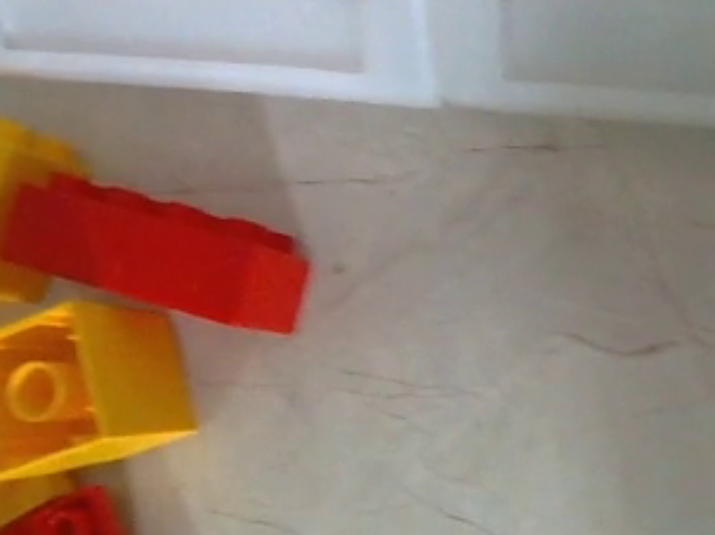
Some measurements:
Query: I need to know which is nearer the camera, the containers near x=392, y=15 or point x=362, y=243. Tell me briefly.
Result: The containers near x=392, y=15.
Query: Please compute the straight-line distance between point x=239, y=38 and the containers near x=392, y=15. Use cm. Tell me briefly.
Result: ~3.8cm
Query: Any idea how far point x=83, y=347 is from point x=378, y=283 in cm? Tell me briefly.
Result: It comes to 6.9cm.
